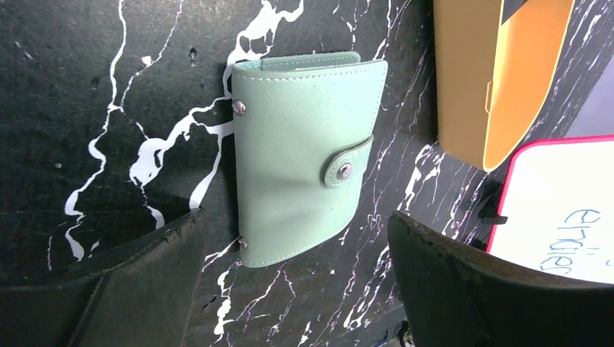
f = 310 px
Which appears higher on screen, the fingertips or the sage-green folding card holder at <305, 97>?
The sage-green folding card holder at <305, 97>

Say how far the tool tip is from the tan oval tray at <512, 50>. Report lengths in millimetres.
Approx. 244 millimetres

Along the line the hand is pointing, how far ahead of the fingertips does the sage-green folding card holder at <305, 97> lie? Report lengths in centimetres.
Approx. 2.6 centimetres

